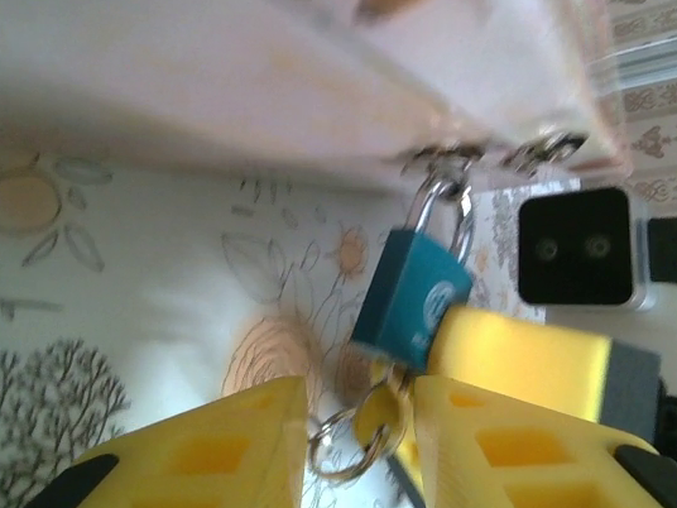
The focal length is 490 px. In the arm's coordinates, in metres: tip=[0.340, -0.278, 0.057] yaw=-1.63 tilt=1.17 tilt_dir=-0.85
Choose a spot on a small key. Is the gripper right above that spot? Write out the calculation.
Small key: at (384, 410)
Where the gripper would land: (366, 396)
Gap right in the picture ~ 0.010 m
Gap up in the picture ~ -0.003 m
Picture right, in the arm's axes = (cos(yaw), sin(yaw)) = (cos(-1.63), sin(-1.63)) = (-0.059, -0.998)
Picture up, in the arm's axes = (-sin(yaw), cos(yaw)) = (0.998, -0.059)
Move = gap right * picture right + gap up * picture up = 0.010 * (-0.059, -0.998) + (-0.003) * (0.998, -0.059) = (-0.004, -0.010) m
New position = tip + move = (0.340, -0.278) + (-0.004, -0.010) = (0.336, -0.288) m
Distance to move = sqrt((-0.004)**2 + (-0.010)**2) = 0.011 m
Lined up (within 0.02 m)? 0.011 < 0.02, so yes
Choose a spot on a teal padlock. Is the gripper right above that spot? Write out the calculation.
Teal padlock: at (409, 298)
Where the gripper would land: (366, 396)
Gap right in the picture ~ -0.002 m
Gap up in the picture ~ 0.018 m
Picture right, in the arm's axes = (cos(yaw), sin(yaw)) = (cos(-1.63), sin(-1.63)) = (-0.059, -0.998)
Picture up, in the arm's axes = (-sin(yaw), cos(yaw)) = (0.998, -0.059)
Move = gap right * picture right + gap up * picture up = -0.002 * (-0.059, -0.998) + 0.018 * (0.998, -0.059) = (0.018, 0.001) m
New position = tip + move = (0.340, -0.278) + (0.018, 0.001) = (0.358, -0.277) m
Distance to move = sqrt(0.018**2 + 0.001**2) = 0.018 m
Lined up (within 0.02 m)? 0.018 < 0.02, so yes
